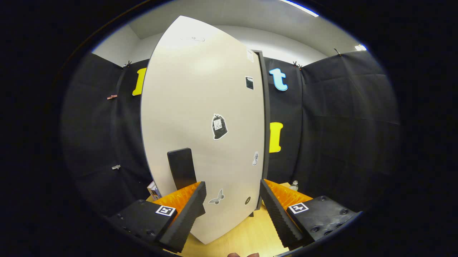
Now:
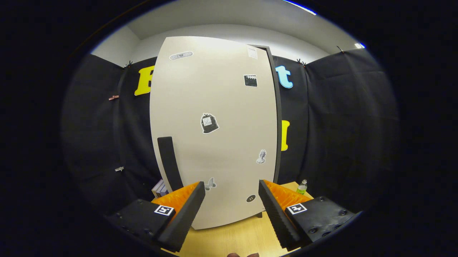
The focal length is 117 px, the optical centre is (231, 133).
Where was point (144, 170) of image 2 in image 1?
[140, 169]
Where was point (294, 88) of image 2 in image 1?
[289, 90]
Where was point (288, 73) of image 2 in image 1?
[283, 76]
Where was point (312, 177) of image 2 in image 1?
[305, 179]
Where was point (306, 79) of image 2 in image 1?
[301, 82]
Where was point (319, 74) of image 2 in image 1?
[315, 77]
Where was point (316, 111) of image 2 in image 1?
[310, 114]
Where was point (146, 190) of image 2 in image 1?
[142, 188]
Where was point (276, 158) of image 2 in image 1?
[264, 160]
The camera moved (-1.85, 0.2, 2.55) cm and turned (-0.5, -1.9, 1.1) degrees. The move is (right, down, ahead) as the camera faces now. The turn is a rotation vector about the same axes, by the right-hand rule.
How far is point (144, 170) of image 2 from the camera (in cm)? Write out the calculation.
Same point in image 1: (140, 169)
Lens distortion: too large to triangulate
Depth ≈ 68.9 cm
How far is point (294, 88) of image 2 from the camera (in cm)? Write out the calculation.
Same point in image 1: (289, 90)
Lens distortion: too large to triangulate
Depth ≈ 93.0 cm
